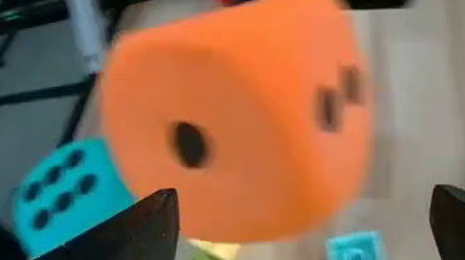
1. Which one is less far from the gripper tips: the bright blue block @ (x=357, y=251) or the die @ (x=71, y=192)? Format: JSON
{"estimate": "bright blue block"}
